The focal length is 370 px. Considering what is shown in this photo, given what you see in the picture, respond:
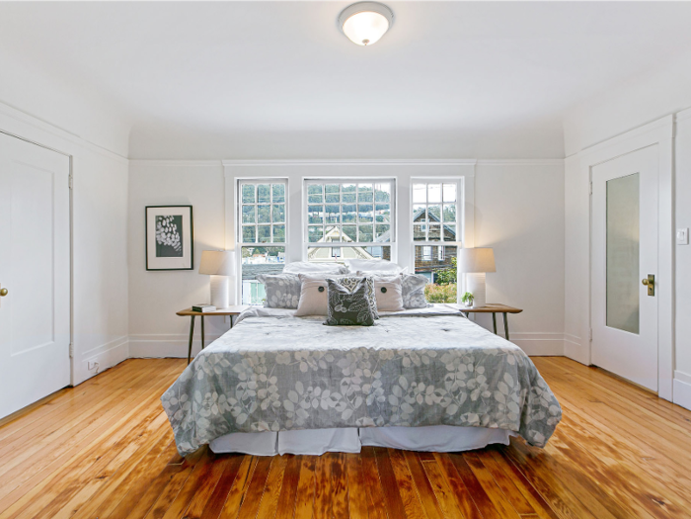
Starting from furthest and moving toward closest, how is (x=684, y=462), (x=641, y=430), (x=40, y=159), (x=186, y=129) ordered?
(x=186, y=129) → (x=40, y=159) → (x=641, y=430) → (x=684, y=462)

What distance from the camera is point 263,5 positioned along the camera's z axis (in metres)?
2.12

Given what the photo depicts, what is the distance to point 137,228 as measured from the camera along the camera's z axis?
169 inches

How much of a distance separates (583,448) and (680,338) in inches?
56.9

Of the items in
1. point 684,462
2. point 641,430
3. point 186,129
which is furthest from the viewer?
point 186,129

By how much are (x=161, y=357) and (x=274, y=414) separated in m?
2.77

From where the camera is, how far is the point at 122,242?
417 cm

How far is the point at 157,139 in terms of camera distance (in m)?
4.25

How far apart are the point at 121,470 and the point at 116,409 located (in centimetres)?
96

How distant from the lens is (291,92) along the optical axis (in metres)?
3.29

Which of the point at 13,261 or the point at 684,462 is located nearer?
the point at 684,462

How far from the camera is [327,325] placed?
2881 millimetres

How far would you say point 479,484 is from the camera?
74.2 inches

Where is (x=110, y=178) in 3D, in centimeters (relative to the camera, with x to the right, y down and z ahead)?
(-250, -86, 392)

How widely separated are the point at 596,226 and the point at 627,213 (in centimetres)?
38

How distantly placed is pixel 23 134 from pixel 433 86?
3.29m

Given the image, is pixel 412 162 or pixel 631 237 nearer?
pixel 631 237

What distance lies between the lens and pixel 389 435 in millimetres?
2217

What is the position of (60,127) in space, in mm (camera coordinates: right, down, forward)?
(-2461, -1143, 3193)

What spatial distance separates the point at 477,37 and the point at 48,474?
3.63 metres

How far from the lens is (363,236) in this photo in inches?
175

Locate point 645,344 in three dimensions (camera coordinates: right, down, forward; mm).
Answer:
(2611, 740, 3221)

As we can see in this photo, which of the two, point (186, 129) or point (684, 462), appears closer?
point (684, 462)
